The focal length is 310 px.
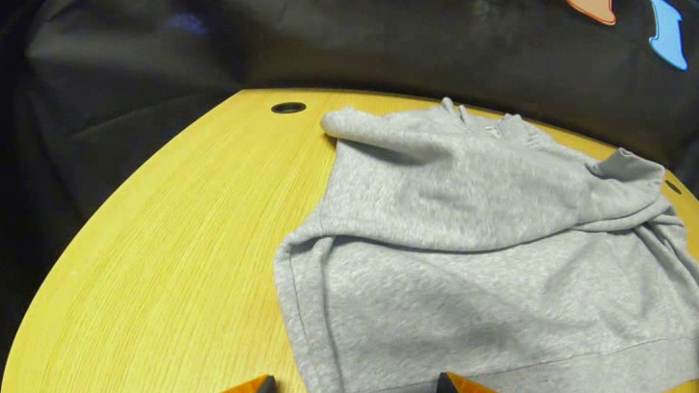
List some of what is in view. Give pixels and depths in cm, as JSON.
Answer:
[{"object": "yellow wooden table", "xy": [158, 288], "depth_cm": 17.2}, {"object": "grey sweatshirt", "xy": [486, 288], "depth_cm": 17.5}]

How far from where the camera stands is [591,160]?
338 mm

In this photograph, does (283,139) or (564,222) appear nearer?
(564,222)

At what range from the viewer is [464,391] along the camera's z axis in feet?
0.33

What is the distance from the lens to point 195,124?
0.41 m

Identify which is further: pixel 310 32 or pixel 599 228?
pixel 310 32

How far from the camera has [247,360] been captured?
0.448 feet

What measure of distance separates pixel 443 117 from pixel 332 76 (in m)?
0.24

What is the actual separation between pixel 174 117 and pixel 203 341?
1.692 feet

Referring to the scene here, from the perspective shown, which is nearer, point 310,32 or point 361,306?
point 361,306

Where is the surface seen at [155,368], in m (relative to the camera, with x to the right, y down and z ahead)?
(-0.114, 0.103, 0.123)

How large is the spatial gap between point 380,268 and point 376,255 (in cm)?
1.1

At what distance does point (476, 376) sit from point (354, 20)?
0.55 m

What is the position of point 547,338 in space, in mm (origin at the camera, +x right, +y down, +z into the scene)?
(116, 88, 134)

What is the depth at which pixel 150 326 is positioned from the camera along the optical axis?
147 mm

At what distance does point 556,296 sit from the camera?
0.17 meters

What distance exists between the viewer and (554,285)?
174 mm

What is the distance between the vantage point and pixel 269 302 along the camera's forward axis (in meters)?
0.17
